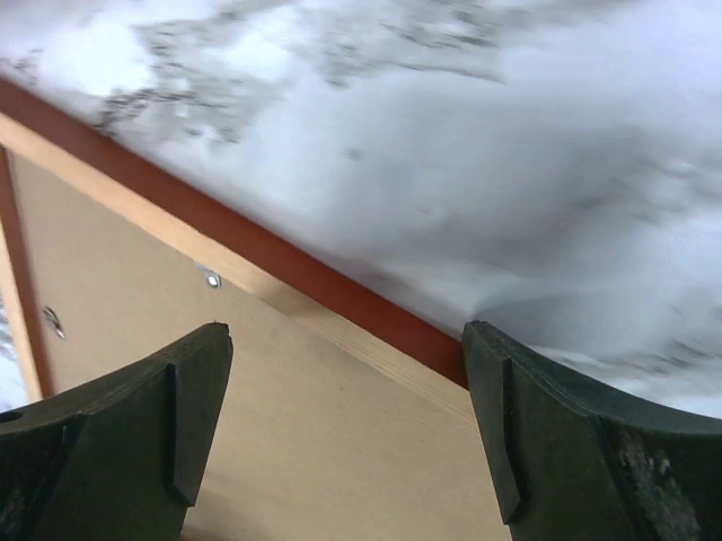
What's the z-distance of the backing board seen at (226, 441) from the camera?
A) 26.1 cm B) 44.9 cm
A
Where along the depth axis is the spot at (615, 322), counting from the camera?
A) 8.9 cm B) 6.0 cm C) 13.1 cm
C
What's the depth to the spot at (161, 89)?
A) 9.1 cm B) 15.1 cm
B
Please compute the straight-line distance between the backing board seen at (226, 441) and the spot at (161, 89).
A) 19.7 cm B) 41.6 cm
A
